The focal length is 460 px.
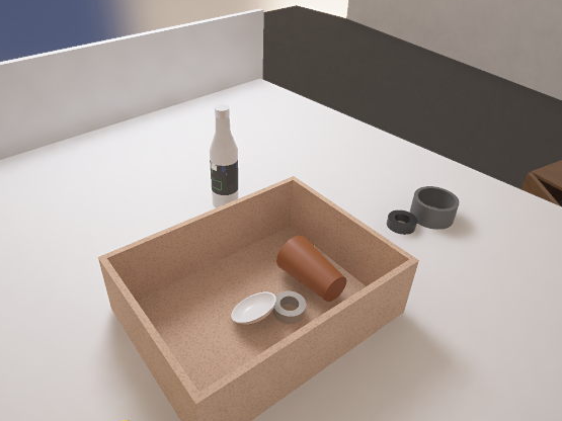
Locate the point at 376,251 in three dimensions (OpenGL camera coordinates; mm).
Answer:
(159, -69, -782)

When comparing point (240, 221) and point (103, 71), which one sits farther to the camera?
point (103, 71)

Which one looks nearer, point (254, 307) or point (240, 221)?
point (254, 307)

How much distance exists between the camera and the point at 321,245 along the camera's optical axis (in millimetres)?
901

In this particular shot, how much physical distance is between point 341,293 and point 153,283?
33.2 centimetres

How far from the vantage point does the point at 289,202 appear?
0.925 metres

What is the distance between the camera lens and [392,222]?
0.967 m

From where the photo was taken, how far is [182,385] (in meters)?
0.538

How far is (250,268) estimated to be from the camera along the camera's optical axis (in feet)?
2.824

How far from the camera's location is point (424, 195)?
3.388ft

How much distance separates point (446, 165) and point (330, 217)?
50.0 centimetres

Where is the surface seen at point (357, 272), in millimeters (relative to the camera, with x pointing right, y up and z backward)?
(139, -113, -842)

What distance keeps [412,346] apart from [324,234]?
0.825 feet

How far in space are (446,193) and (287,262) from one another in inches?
16.65

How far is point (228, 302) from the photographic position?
793 millimetres

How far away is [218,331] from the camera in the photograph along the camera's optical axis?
742 millimetres
